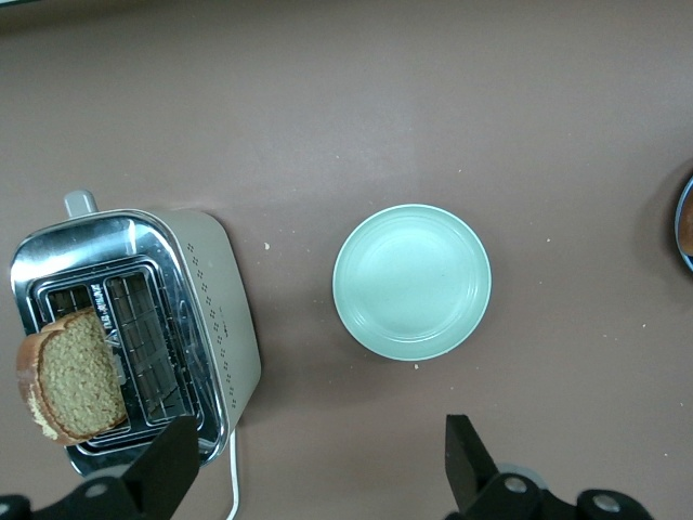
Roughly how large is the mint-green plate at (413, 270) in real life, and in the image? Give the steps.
Real size ≈ 20.0 cm
Edges: (332, 282), (491, 282)
Apparent size = 491 - 332 = 159 px
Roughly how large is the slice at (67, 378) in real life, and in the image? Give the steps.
Real size ≈ 10.2 cm
Edges: (48, 325), (90, 438)
Apparent size = √((90 - 48)² + (438 - 325)²) = 121 px
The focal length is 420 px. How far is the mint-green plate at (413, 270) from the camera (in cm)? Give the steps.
Distance from the camera = focal length × real size / apparent size = 420 × 20.0 / 159 = 52.8 cm
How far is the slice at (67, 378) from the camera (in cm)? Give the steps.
Distance from the camera = focal length × real size / apparent size = 420 × 10.2 / 121 = 35.4 cm
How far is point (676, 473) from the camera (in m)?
0.590
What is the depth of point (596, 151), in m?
0.534
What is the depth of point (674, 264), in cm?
55.3
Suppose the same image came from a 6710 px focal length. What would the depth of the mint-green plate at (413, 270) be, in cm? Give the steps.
Distance from the camera = focal length × real size / apparent size = 6710 × 20.0 / 159 = 844.0 cm
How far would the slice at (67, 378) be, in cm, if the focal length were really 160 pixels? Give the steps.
Distance from the camera = focal length × real size / apparent size = 160 × 10.2 / 121 = 13.5 cm
